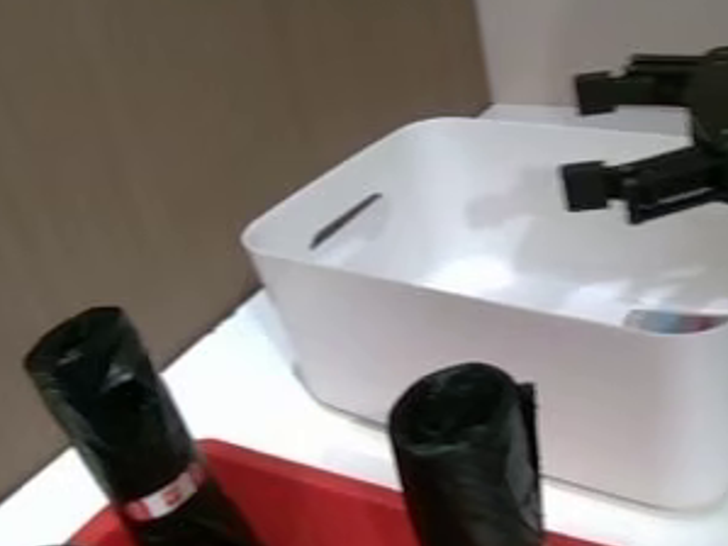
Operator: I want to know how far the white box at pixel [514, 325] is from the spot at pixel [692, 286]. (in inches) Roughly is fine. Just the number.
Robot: 9
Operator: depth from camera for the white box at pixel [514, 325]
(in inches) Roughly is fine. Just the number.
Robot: 17
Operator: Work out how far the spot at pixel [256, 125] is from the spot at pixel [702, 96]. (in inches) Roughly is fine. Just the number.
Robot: 16
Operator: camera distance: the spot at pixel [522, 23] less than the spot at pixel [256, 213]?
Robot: no
